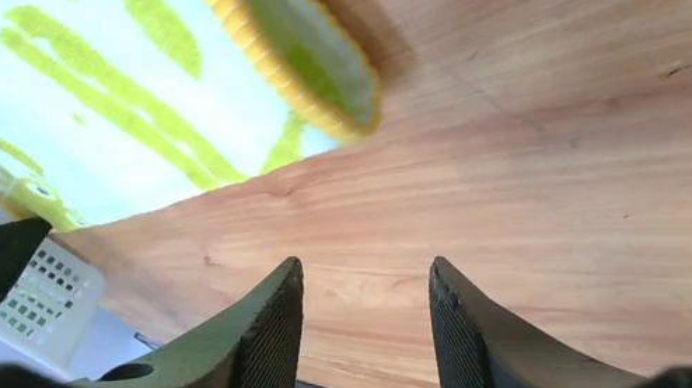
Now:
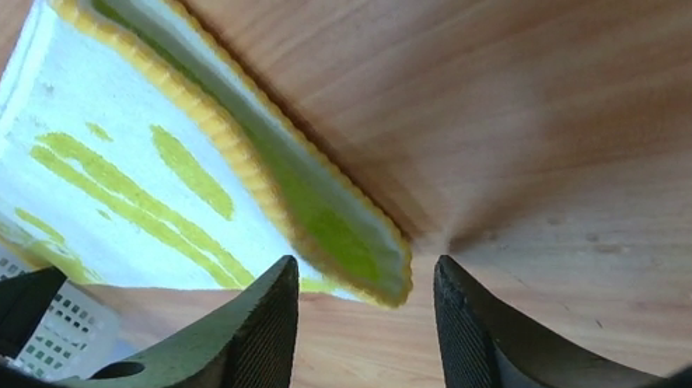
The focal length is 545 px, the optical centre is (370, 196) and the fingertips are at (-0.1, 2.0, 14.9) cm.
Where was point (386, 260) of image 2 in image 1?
[351, 92]
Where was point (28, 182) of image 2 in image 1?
[0, 89]
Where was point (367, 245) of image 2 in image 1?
[337, 83]
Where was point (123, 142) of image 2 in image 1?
out of view
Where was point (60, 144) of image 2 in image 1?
[27, 21]
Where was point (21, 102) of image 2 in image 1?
out of view
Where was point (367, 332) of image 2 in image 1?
[346, 227]
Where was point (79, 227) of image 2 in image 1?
[55, 146]
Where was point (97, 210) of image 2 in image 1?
[71, 114]
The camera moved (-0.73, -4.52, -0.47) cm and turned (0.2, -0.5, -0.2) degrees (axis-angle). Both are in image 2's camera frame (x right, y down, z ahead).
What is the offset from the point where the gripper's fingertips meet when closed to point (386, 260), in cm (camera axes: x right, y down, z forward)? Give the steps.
Match in image 1: (351, 92)
Lens distortion: small
Corrected for the turn = (351, 92) rotated by (-0.2, 0.5, 0.2) degrees = (356, 94)
Shift in y = 94 − 260 = -166 px
Pixels from centre = 94 − 196 = -102 px
Depth = (focal length × move down − pixels from centre × move ahead) / shift = (545 × (-4.52) − (-102) × (-0.47)) / (-166) = (-2463.4 − 47.94) / (-166) = -2511.34 / (-166) = 15.1 cm
Right of the camera = (x − centre x) × depth / focal length = (386 − 370) × 15.1 / 545 = 0.4 cm
Down from the camera = (y − centre y) × depth / focal length = (260 − 196) × 15.1 / 545 = 1.8 cm
Offset = (right, down, depth) − fingertips = (0.4, 1.8, 15.1) − (-0.1, 2.0, 14.9) = (0.5, -0.2, 0.2) cm
Is that point where the fingertips would close? yes
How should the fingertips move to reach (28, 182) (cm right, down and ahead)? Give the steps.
Match in image 1: (0, 89)
Lens distortion: small
Corrected for the turn = (0, 89) rotated by (-0.2, 0.5, 0.2) degrees = (8, 90)
Shift in y = 90 − 182 = -92 px
Pixels from centre = 90 − 196 = -106 px
Depth = (focal length × move down − pixels from centre × move ahead) / shift = (545 × (-4.52) − (-106) × (-0.47)) / (-92) = (-2463.4 − 49.82) / (-92) = -2513.22 / (-92) = 27.3 cm
Right of the camera ≈ -17.4 cm
Down from the camera ≈ -0.7 cm
Offset = (right, down, depth) − fingertips = (-17.4, -0.7, 27.3) − (-0.1, 2.0, 14.9) = (-17.3, -2.7, 12.4) cm
Is that point where the fingertips would close? no
